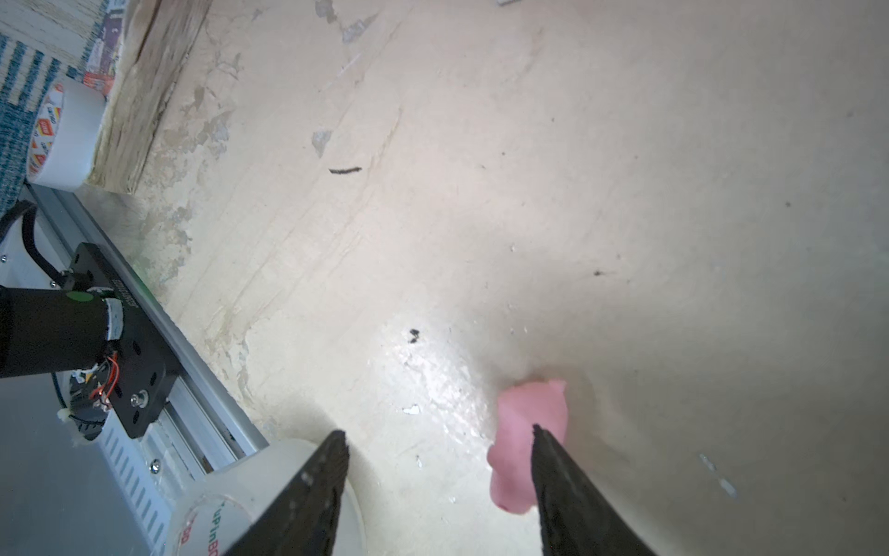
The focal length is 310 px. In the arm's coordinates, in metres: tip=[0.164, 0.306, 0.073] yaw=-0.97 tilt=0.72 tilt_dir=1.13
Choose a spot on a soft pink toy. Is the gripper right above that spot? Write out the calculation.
Soft pink toy: at (510, 483)
Going straight down, the gripper lands at: (488, 403)
Offset right in the image ≈ 0.014 m
Offset up in the image ≈ -0.022 m
Image right, in the arm's axes = (cos(yaw), sin(yaw)) = (cos(-0.97), sin(-0.97)) = (0.565, -0.825)
Image up, in the arm's axes = (-sin(yaw), cos(yaw)) = (0.825, 0.565)
Move = offset right × image right + offset up × image up = 0.014 × (0.565, -0.825) + (-0.022) × (0.825, 0.565) = (-0.010, -0.024) m
Goal = tip + move = (0.164, 0.306) + (-0.010, -0.024) = (0.154, 0.282) m
Distance to move = √((-0.010)² + (-0.024)²) = 0.026 m
Lined up (within 0.02 m)? 0.026 ≥ 0.02, so no
